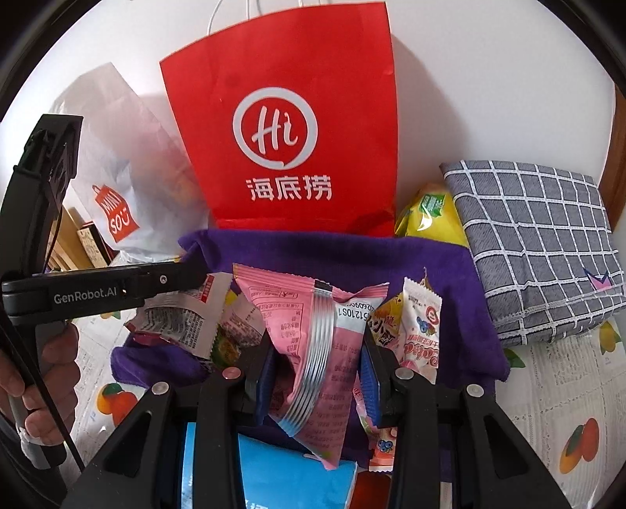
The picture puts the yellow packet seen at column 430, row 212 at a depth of 0.251 metres.
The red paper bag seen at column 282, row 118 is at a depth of 0.184 metres.
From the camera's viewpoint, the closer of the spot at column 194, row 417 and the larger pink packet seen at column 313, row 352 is the spot at column 194, row 417.
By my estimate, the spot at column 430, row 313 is 0.147 metres from the camera.
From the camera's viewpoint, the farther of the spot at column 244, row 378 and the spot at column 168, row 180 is the spot at column 168, row 180.
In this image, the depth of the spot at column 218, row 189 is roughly 0.257 metres.
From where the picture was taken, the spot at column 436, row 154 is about 0.277 metres away.
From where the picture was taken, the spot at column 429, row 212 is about 0.251 metres away.
